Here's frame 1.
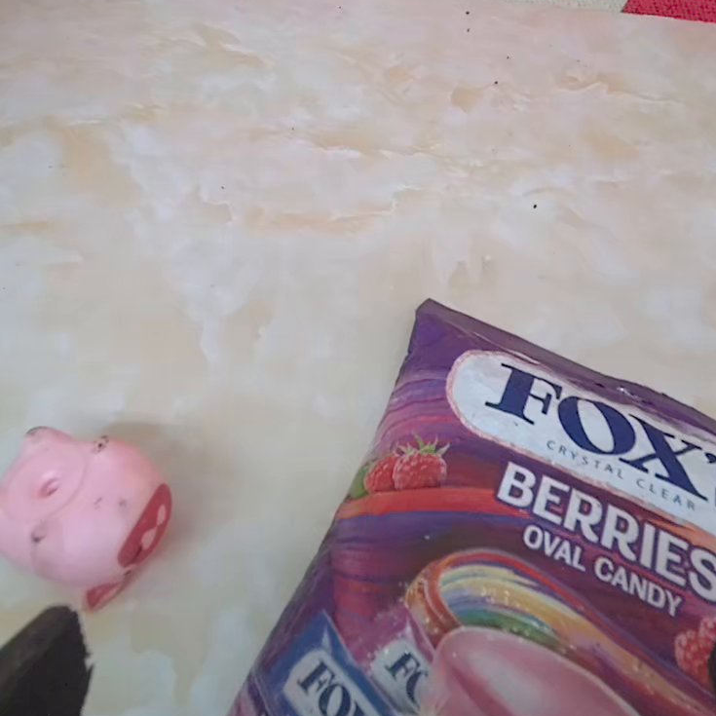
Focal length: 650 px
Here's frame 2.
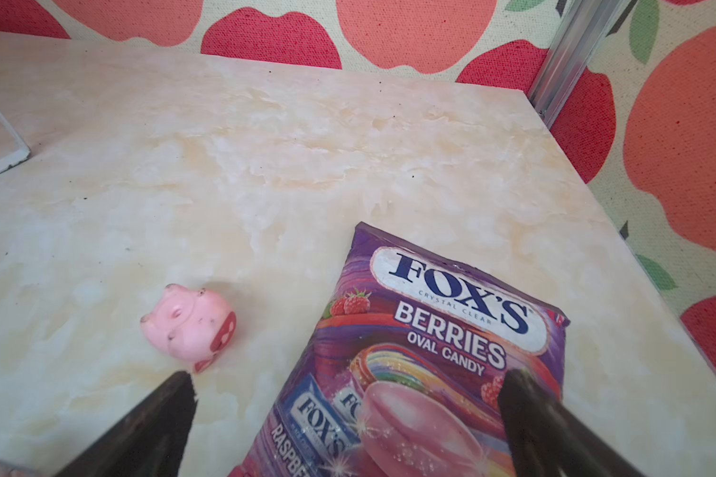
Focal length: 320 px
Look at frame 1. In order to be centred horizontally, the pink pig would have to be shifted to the right.
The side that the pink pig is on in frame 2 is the left.
